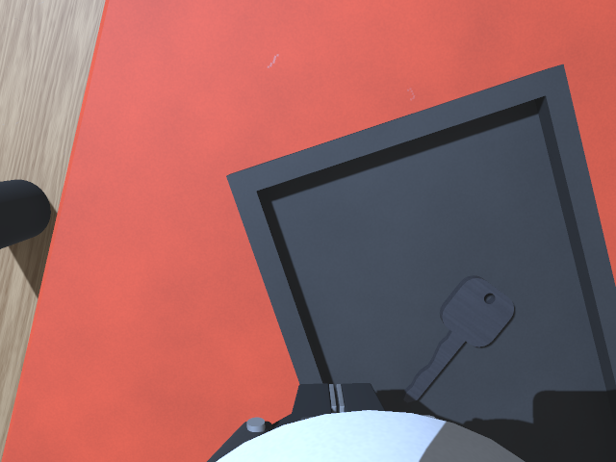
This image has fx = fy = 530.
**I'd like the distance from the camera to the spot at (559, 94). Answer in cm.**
It's 16.9 cm away.

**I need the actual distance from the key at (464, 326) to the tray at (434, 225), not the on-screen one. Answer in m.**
Approximately 0.038 m.

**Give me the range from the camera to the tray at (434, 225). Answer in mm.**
Maybe 184 mm.

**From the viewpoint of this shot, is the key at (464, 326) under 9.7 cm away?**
No.

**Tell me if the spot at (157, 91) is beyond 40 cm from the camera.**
No.

